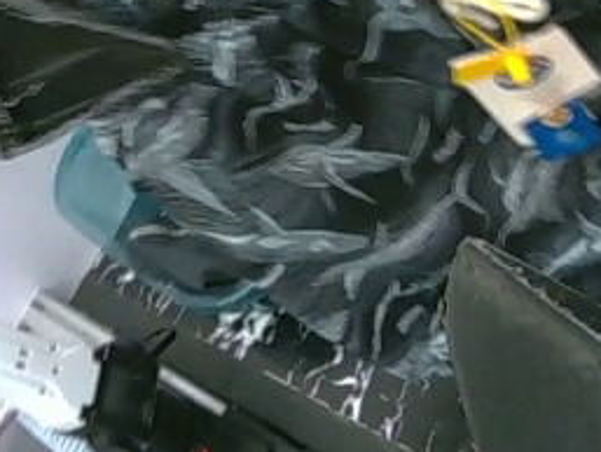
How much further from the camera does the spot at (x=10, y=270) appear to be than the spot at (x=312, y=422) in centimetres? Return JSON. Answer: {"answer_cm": 24.9}
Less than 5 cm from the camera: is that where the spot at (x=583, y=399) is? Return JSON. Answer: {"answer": false}
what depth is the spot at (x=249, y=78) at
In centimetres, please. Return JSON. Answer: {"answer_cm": 45.1}
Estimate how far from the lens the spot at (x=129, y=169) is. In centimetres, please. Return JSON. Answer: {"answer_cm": 46.4}
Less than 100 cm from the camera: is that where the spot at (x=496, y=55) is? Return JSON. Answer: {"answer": true}
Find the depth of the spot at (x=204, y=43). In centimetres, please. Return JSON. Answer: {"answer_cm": 43.2}
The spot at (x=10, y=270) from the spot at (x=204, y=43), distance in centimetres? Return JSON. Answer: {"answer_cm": 68.9}
